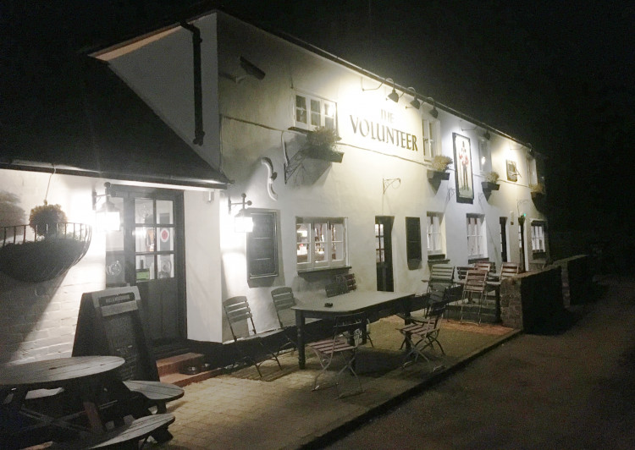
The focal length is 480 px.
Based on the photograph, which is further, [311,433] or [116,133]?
[116,133]

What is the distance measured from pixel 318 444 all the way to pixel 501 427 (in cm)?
198

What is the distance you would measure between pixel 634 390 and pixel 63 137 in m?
8.00

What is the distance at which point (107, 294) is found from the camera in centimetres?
534

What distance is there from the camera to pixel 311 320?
925 centimetres

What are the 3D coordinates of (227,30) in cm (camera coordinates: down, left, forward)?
(-321, 148, 793)

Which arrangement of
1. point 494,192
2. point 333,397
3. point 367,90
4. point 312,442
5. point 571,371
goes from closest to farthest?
point 312,442
point 333,397
point 571,371
point 367,90
point 494,192

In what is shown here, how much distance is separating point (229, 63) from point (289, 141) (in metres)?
1.87

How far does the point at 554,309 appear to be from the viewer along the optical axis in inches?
484

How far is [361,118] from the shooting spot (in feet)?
36.5

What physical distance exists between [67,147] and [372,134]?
7232 mm

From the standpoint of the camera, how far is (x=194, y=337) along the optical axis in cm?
765

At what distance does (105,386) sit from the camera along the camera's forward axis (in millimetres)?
4633

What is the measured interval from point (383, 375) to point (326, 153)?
4.53 metres

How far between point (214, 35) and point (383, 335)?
6347 mm

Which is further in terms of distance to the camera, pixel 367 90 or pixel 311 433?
pixel 367 90

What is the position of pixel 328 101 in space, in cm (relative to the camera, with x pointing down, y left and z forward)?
(-263, -24, 1022)

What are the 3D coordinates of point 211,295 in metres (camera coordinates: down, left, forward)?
(1.10, 1.65, 7.50)

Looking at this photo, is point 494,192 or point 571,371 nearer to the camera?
point 571,371

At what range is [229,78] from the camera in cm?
784

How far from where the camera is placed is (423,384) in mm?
6516

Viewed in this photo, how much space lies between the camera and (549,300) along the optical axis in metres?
11.8

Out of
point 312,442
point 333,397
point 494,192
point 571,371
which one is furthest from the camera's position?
point 494,192
